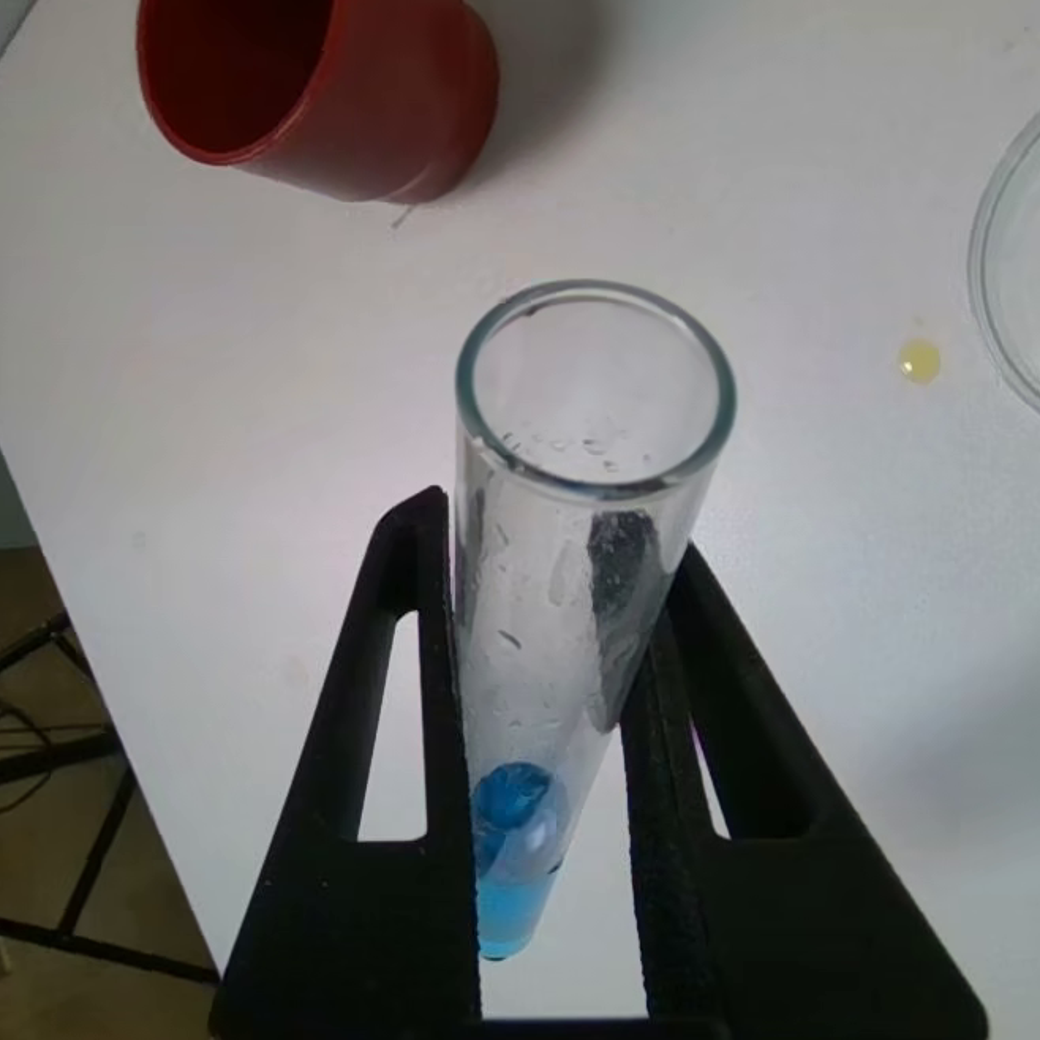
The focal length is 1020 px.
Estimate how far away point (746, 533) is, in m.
0.305
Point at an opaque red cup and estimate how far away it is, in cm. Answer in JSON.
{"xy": [315, 86], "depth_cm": 27.0}
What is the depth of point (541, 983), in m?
0.356
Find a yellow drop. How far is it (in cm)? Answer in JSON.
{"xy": [917, 361], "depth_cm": 27.5}
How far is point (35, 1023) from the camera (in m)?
1.943
